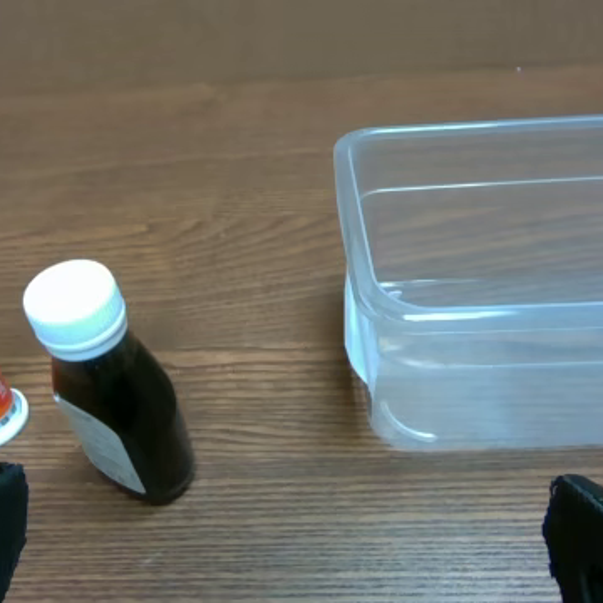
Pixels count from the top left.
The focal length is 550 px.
Does the end effector have to travel left to line up with the bottle at (113,387)? True or false?
True.

Estimate how far the container at (582,250) sits to the left or right of the gripper tips.
Right 17.6 cm.

Along the gripper's pointing direction, would the container at (582,250) lie beyond a 30 cm advance? True or false?
False.

